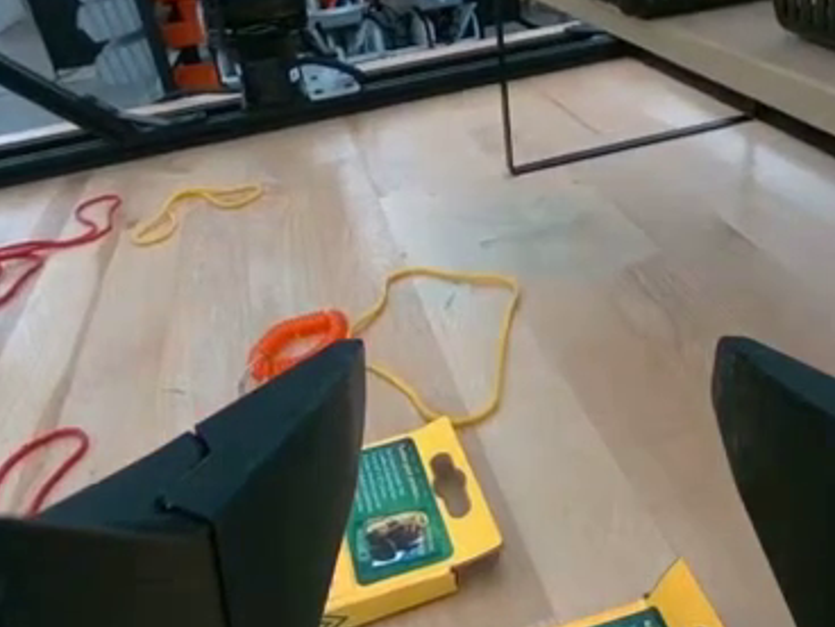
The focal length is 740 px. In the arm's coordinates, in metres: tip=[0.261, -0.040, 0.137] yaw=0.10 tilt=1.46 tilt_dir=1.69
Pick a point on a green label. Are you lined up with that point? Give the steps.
Green label: pixel (400, 541)
Going straight down, the gripper lands: below the picture
Offset right in the picture ≈ -0.055 m
Offset up in the picture ≈ 0.096 m
Picture right, in the arm's axes = (cos(yaw), sin(yaw)) = (cos(0.10), sin(0.10)) = (0.995, 0.100)
Picture up, in the arm's axes = (-sin(yaw), cos(yaw)) = (-0.100, 0.995)
Move = offset right · picture right + offset up · picture up = -0.055 · (0.995, 0.100) + 0.096 · (-0.100, 0.995) = (-0.064, 0.090) m
Goal = tip + move = (0.261, -0.040) + (-0.064, 0.090) = (0.197, 0.050) m
Length of the move = √((-0.064)² + 0.090²) = 0.110 m
Lined up (within 0.02 m)? 0.110 ≥ 0.02, so no
